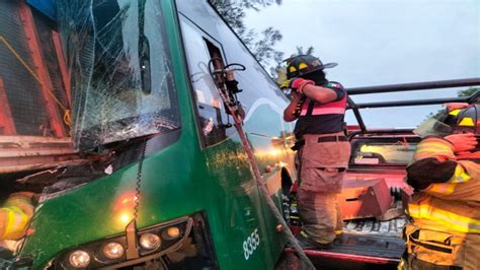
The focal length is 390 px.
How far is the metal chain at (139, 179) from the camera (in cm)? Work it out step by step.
Edges: (144, 141), (134, 218)
Physical size ≈ 29.8 cm
Size in pixels = √((144 − 134)² + (218 − 141)²) = 78 px
Depth = focal length × physical size ÷ size in pixels = 390 × 29.8 ÷ 78 = 149.0 cm
